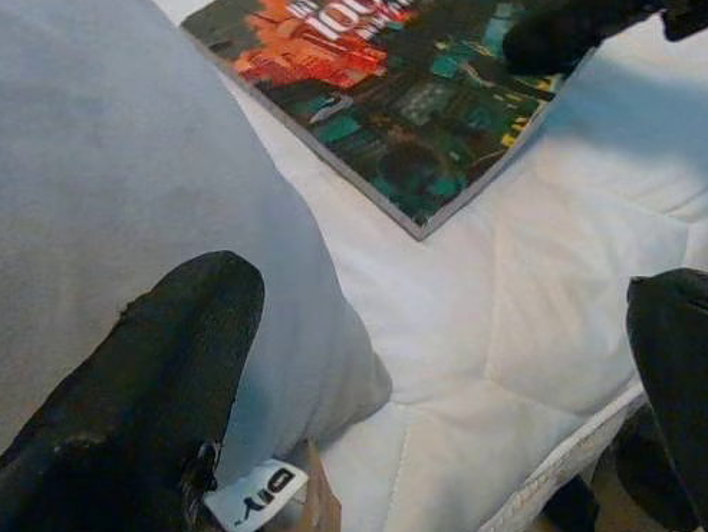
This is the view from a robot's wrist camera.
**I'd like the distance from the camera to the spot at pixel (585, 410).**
30.1 cm

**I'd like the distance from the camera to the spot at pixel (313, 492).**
20.4 cm

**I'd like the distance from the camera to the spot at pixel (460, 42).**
33.6 cm

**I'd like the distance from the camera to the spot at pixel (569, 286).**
29.6 cm

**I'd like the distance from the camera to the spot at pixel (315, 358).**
19.9 cm

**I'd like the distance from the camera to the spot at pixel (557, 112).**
32.9 cm

